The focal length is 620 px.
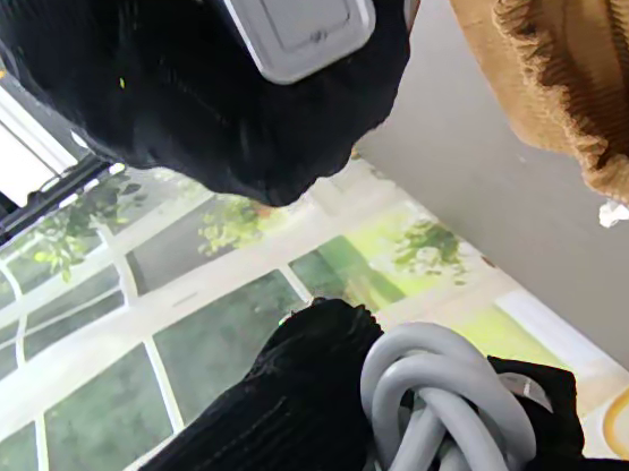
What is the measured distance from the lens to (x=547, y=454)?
74 millimetres

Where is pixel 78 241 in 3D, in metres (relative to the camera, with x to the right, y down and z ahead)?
(-0.373, 0.018, 1.132)

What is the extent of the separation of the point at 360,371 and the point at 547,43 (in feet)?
0.746

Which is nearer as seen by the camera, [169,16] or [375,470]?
[375,470]

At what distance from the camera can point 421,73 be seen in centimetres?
57.0

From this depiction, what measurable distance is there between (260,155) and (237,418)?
0.295 ft

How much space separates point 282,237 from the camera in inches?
35.26

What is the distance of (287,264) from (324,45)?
70.4 cm

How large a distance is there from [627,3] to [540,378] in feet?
0.784

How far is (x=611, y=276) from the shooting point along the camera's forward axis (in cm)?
44.7

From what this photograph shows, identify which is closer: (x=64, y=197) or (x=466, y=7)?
(x=466, y=7)

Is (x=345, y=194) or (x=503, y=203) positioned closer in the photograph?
(x=503, y=203)

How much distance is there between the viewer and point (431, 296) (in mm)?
696

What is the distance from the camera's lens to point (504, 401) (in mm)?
75

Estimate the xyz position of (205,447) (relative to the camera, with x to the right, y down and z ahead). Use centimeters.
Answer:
(-1.2, 2.4, 7.1)

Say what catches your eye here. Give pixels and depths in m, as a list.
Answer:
- drawstring bag (617,40): 0.280 m

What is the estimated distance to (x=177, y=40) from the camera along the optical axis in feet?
0.519

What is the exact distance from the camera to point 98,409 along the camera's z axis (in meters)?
0.786
